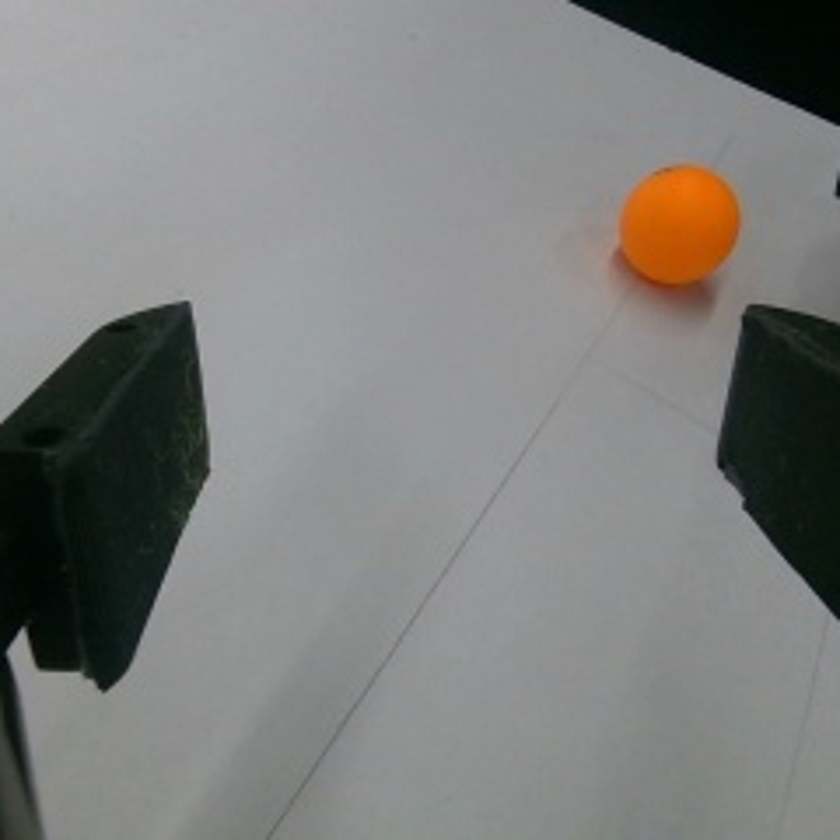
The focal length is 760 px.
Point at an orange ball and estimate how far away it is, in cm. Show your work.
Location: (680, 211)
Endpoints: (621, 224), (736, 224)
Span in the image = 736 − 621 = 115 px
True span ≈ 3.8 cm
Depth = focal length × true span / span in the image = 760 × 3.8 / 115 = 25.1 cm
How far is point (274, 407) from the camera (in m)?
0.208
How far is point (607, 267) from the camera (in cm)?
27.9
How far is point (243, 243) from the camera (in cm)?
24.6
